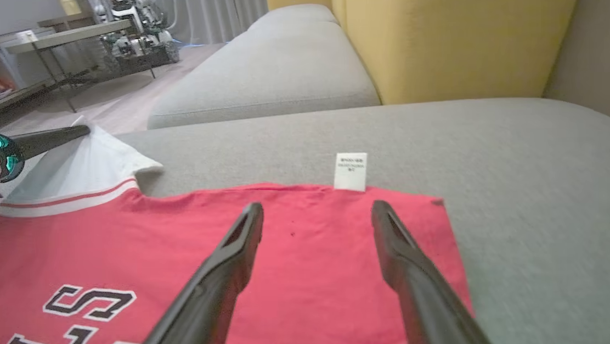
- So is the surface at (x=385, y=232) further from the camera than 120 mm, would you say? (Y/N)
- N
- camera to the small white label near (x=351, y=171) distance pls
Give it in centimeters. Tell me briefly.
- The range from the camera to the small white label near (x=351, y=171) is 22.5 cm.
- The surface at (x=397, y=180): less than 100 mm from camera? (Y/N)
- N
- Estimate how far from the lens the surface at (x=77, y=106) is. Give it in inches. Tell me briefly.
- The surface at (x=77, y=106) lies at roughly 76.9 in from the camera.
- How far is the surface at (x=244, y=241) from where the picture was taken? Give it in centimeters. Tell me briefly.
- From where the picture was taken, the surface at (x=244, y=241) is about 8.8 cm away.
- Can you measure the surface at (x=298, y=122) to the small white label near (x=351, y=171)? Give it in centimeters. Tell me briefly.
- Straight-line distance, the surface at (x=298, y=122) to the small white label near (x=351, y=171): 17.9 cm.
